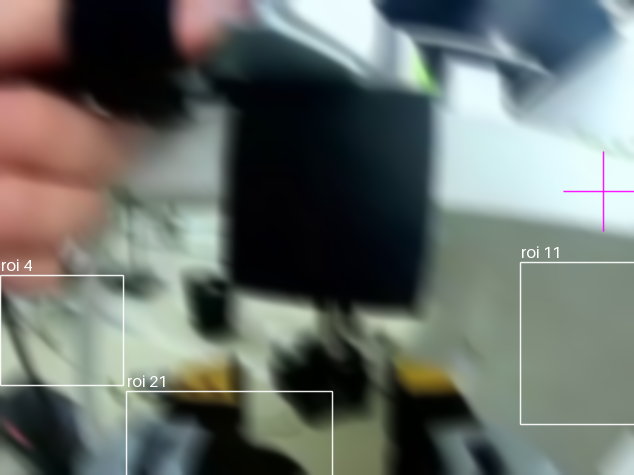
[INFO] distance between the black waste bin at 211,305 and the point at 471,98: 335.8cm
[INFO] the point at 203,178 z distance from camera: 6.7cm
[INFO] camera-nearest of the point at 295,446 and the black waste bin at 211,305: the point at 295,446
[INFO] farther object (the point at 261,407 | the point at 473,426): the point at 261,407
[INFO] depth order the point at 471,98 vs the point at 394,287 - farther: the point at 471,98
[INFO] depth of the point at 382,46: 6.3cm
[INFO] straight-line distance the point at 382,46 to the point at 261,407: 105.9cm
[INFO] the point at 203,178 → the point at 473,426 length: 10.3cm
